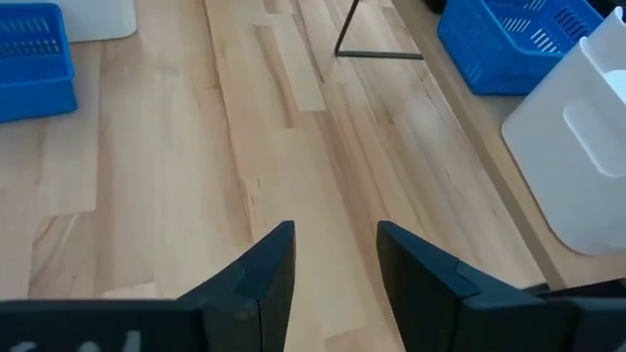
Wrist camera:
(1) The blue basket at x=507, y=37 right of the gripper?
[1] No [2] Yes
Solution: 2
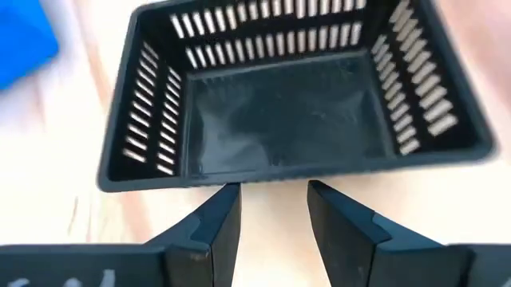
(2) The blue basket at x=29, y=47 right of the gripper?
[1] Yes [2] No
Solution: 2
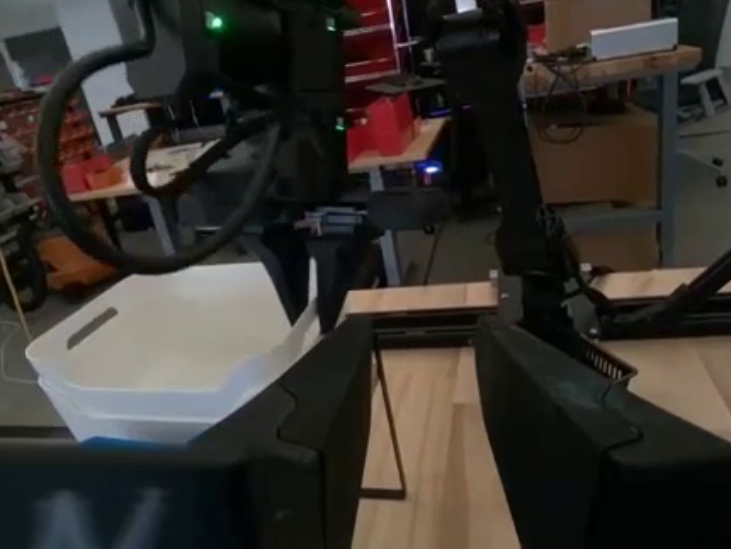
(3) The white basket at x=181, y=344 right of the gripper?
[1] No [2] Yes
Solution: 1
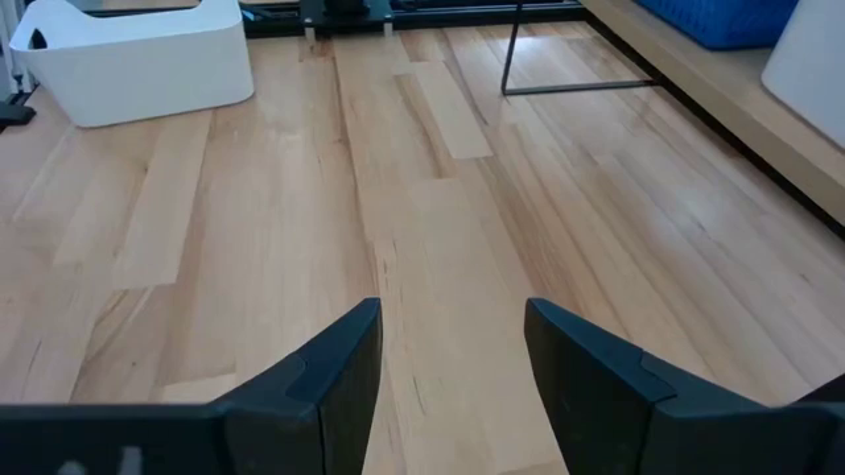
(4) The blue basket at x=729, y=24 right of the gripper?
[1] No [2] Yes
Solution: 2
